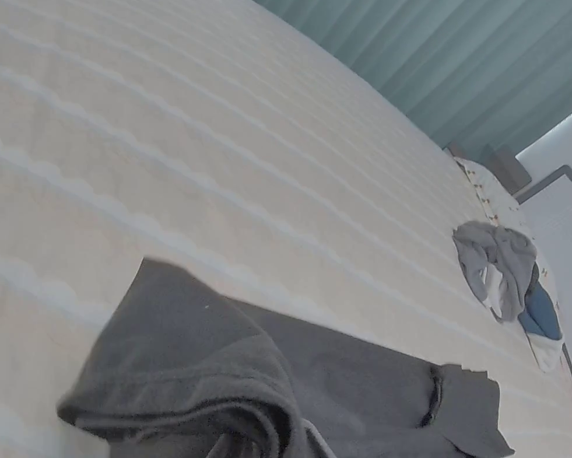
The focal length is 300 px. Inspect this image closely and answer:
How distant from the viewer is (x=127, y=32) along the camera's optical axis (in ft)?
1.171

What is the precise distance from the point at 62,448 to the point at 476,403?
0.414 m

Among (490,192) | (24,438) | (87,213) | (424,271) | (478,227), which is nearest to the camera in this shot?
(24,438)

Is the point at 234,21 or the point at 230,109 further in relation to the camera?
the point at 234,21

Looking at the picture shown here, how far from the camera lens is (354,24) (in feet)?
4.120

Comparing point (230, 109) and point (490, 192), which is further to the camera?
point (490, 192)

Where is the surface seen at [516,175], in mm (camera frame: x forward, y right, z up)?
(1477, 1291, 333)

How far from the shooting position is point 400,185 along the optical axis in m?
0.595

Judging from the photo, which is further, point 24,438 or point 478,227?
point 478,227

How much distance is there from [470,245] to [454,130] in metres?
1.279

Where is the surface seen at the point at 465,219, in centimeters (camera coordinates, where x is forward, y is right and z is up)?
(80.8, 51.5, 3.7)

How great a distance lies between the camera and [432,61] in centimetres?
132.7

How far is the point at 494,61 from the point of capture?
49.61 inches

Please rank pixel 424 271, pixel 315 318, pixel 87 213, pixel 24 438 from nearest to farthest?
pixel 24 438
pixel 87 213
pixel 315 318
pixel 424 271

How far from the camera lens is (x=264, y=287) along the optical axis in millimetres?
238

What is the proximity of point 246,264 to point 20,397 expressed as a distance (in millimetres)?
180

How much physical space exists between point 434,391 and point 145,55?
523mm

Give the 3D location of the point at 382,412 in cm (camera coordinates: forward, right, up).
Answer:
(22.6, 8.5, -15.5)

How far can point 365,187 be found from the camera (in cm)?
47.9

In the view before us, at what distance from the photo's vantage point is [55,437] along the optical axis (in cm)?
10.0

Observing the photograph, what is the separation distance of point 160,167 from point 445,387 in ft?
1.169

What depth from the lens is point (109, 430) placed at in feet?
0.351

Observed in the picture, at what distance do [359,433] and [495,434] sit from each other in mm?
254
